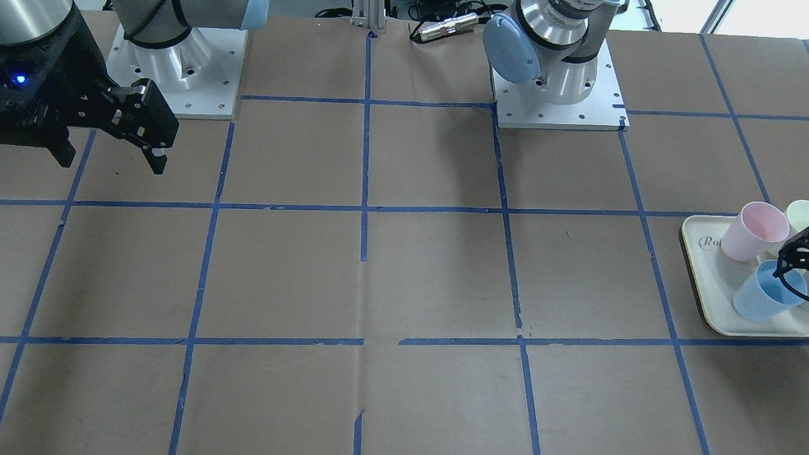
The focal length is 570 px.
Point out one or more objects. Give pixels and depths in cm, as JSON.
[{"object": "aluminium frame post", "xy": [368, 11], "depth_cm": 115.8}, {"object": "white plastic cup", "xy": [802, 214], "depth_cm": 93.2}, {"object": "cream plastic tray", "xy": [715, 276], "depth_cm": 93.6}, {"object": "silver metal cylinder", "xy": [447, 26], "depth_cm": 118.0}, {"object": "pink plastic cup", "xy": [759, 226], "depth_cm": 93.5}]
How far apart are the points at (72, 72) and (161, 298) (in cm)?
49.2
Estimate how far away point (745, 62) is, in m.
1.207
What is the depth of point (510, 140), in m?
1.060
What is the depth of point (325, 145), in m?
1.032
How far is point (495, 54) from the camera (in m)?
0.935
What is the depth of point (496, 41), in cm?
91.5
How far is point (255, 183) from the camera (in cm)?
98.8
